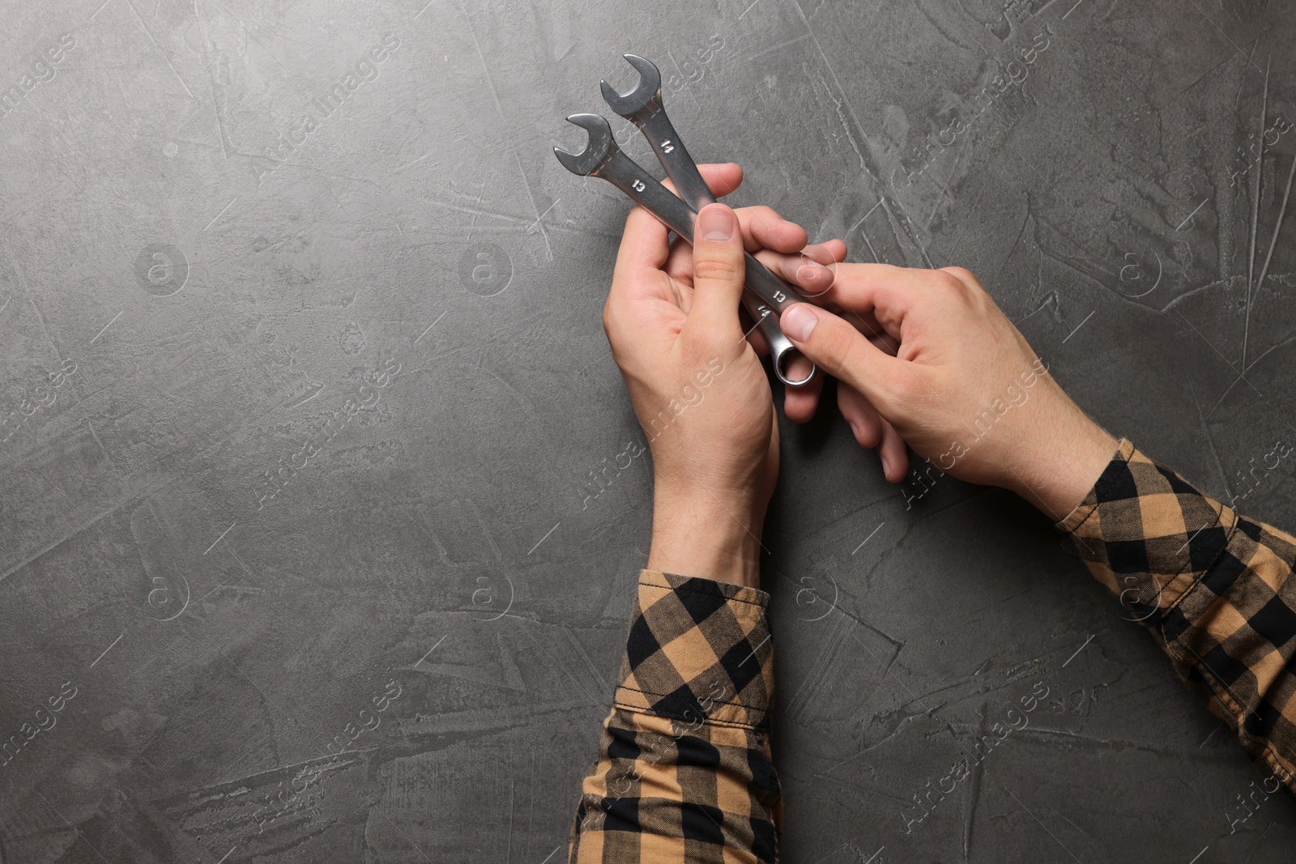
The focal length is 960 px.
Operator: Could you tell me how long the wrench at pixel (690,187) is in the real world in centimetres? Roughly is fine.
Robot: 18
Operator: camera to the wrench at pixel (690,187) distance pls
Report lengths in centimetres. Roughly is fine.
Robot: 46
